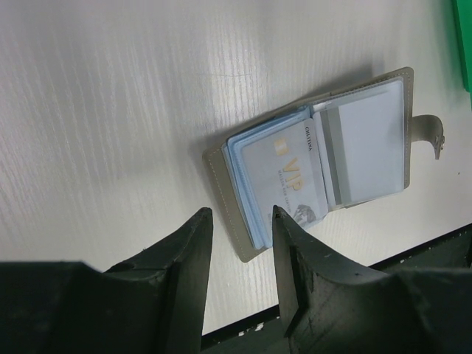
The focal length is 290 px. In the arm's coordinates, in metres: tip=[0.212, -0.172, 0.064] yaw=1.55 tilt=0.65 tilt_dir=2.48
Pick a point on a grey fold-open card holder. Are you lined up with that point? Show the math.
Grey fold-open card holder: pixel (422, 127)
Spot straight below the gripper: (209, 180)
Gap right in the picture ~ 0.158 m
Gap up in the picture ~ 0.028 m
Picture right, in the arm's axes = (cos(yaw), sin(yaw)) = (cos(1.55), sin(1.55)) = (0.021, 1.000)
Picture up, in the arm's axes = (-sin(yaw), cos(yaw)) = (-1.000, 0.021)
Move = gap right * picture right + gap up * picture up = 0.158 * (0.021, 1.000) + 0.028 * (-1.000, 0.021) = (-0.025, 0.159) m
Target = tip + move = (0.212, -0.172) + (-0.025, 0.159) = (0.187, -0.013) m
Length of the move = sqrt((-0.025)**2 + 0.159**2) = 0.161 m
Lined up (within 0.02 m)? 0.161 >= 0.02, so no
